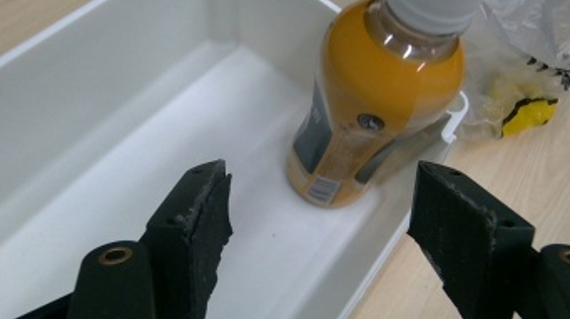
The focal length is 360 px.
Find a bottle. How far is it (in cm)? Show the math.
Pixel: (391, 67)
Endpoints: (321, 57), (451, 100)
Apparent size = √((451 − 321)² + (100 − 57)²) = 137 px
True size ≈ 5.3 cm
Distance = focal length × true size ÷ apparent size = 360 × 5.3 ÷ 137 = 13.9 cm
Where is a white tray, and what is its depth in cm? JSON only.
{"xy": [159, 86], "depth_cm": 26.6}
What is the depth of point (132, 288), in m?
0.059
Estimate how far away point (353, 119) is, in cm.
14.8
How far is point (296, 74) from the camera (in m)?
0.275
